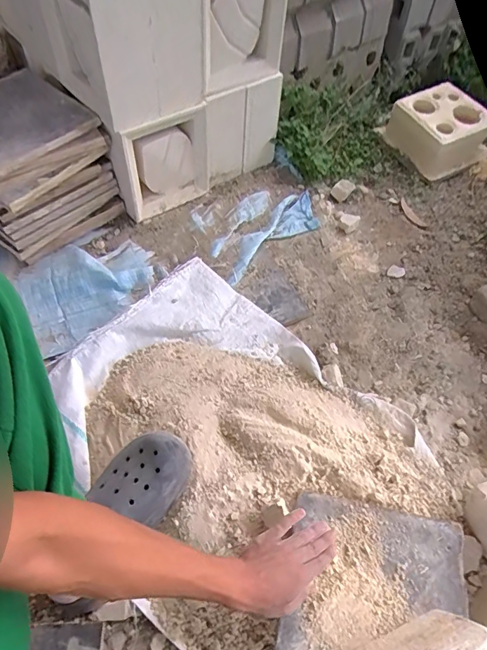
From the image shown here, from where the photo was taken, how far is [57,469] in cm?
37.5

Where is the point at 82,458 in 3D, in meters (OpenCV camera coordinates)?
(-0.262, 0.221, 0.678)

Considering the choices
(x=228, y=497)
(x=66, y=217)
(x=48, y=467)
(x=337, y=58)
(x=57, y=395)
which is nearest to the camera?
(x=48, y=467)

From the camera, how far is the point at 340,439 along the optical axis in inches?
26.70

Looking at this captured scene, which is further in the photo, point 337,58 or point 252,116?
point 337,58

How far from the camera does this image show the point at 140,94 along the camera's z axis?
3.064ft

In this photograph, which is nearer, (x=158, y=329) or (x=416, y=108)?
(x=158, y=329)

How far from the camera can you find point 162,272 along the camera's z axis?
93.1 centimetres

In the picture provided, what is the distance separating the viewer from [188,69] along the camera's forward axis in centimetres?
96.3

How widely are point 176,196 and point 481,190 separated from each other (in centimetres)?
80.4

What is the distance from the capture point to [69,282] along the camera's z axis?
882 millimetres

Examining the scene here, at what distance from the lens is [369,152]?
4.213 feet

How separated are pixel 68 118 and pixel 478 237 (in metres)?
0.92

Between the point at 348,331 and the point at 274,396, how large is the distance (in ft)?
0.83

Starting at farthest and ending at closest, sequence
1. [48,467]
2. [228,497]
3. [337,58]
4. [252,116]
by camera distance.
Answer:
1. [337,58]
2. [252,116]
3. [228,497]
4. [48,467]

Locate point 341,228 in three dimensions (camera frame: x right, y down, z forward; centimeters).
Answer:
(23.7, -21.9, 109.7)

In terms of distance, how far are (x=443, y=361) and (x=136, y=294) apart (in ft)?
2.05

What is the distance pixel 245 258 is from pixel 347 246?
25.7 centimetres

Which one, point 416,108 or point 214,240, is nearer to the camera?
point 214,240

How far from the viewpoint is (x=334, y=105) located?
1.27m

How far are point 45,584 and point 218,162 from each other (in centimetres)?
97.4

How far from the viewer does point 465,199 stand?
1199 millimetres

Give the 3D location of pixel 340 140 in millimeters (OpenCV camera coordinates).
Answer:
(267, -484, 1285)
